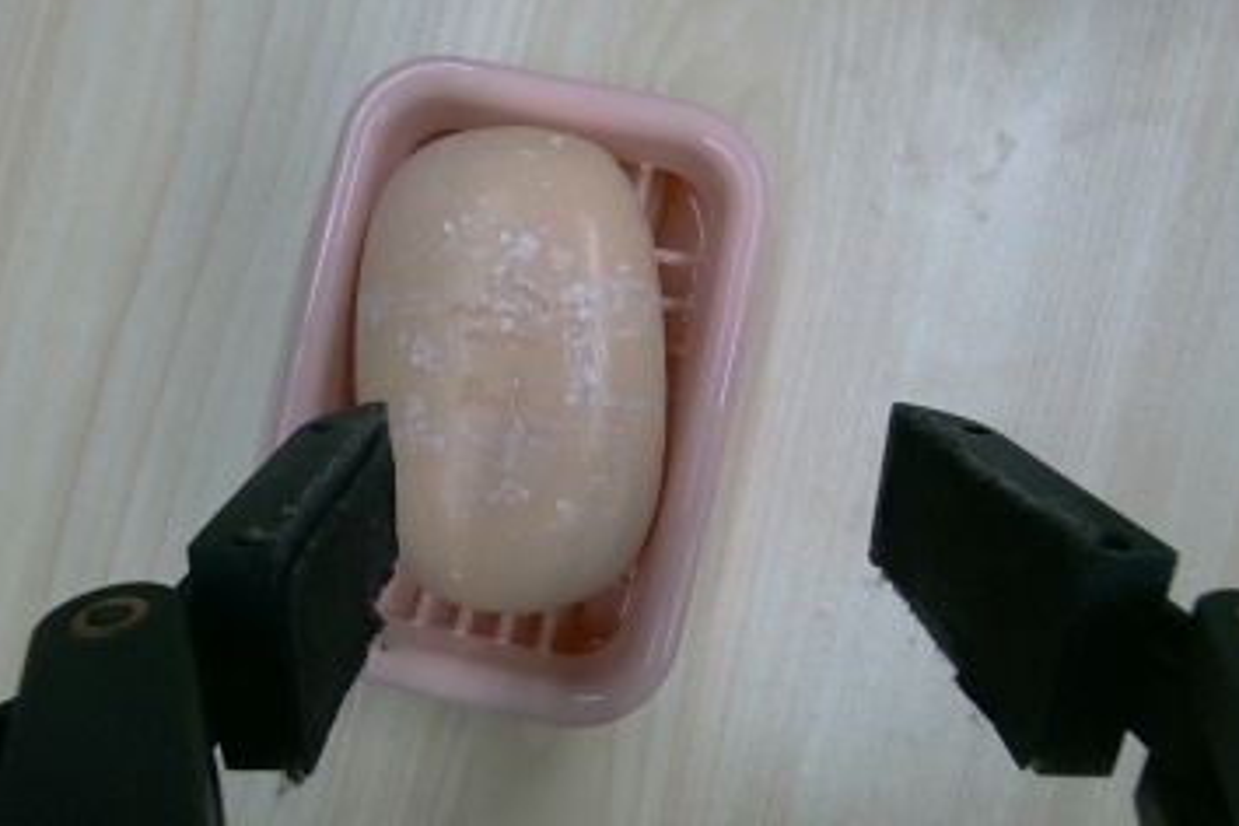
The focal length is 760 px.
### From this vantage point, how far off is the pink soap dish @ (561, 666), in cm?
The pink soap dish @ (561, 666) sits about 15.0 centimetres away.

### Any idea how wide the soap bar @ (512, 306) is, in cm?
Just about 5.6 centimetres.

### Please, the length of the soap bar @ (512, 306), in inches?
Estimated 3.5 inches.

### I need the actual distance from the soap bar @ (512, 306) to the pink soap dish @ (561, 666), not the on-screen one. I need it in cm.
~7.2 centimetres

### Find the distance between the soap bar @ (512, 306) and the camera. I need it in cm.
13.2 centimetres or so.

